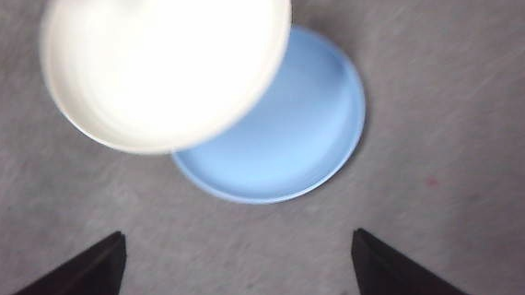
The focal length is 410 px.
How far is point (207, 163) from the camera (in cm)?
42.2
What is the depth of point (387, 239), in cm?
37.7
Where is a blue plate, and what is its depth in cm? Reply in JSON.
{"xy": [301, 132], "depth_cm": 42.6}
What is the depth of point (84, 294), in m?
0.096
